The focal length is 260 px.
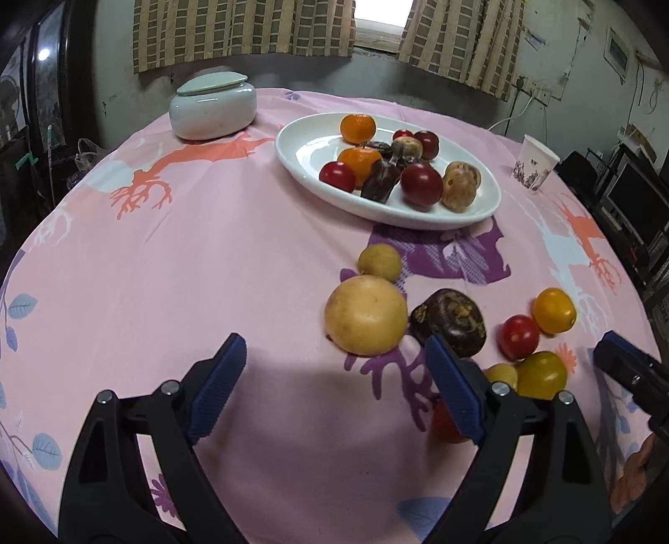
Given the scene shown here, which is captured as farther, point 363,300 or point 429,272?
point 429,272

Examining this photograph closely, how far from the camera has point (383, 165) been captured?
0.191 m

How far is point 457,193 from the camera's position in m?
0.216

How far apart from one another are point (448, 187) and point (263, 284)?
0.188 meters

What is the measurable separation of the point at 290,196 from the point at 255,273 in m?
0.087

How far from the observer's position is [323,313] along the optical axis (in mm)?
153

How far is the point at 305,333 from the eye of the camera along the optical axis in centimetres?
14.3

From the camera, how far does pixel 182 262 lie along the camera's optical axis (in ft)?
0.527

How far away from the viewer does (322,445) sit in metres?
0.104

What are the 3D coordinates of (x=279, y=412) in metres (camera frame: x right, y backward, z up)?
(-0.028, -0.112, -0.074)

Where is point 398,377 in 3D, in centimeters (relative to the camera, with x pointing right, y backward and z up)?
(3.6, -13.2, -6.3)

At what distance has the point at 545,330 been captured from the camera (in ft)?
0.505

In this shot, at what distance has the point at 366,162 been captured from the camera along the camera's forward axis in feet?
0.711

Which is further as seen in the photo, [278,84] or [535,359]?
[278,84]

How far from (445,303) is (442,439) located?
0.077 meters

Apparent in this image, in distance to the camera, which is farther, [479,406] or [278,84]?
[278,84]

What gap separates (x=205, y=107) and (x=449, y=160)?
33.8 centimetres

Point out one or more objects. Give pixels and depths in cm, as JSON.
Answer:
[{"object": "cloth", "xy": [167, 272], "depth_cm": 15.3}, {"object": "dark fruit", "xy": [450, 321], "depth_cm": 13.0}, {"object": "pale round fruit", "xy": [366, 314], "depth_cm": 12.6}]
